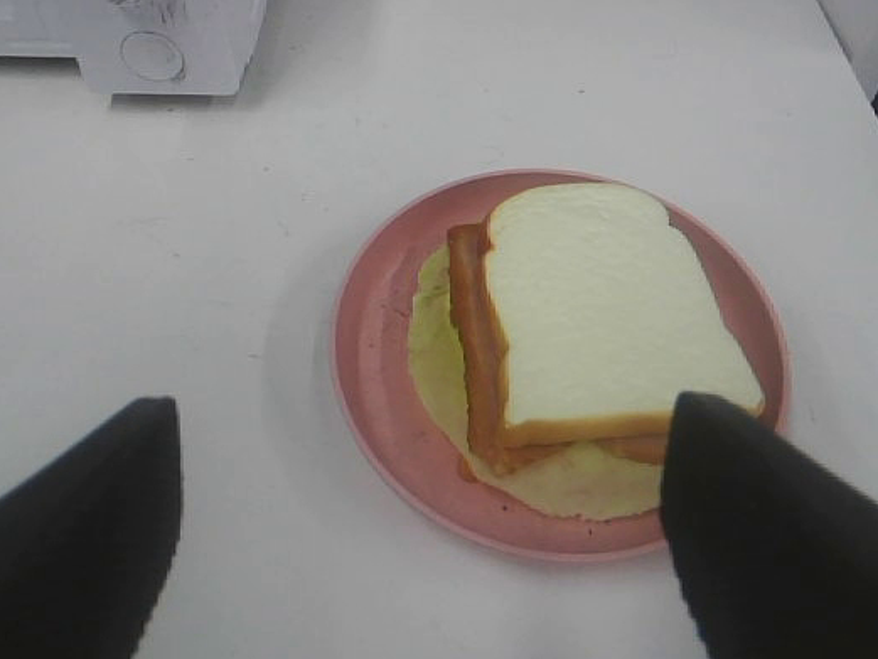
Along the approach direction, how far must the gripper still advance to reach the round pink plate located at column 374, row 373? 9.6 inches
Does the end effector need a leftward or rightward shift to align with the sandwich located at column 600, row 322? right
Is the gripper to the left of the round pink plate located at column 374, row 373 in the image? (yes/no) no
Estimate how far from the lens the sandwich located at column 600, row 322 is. 14.4 inches
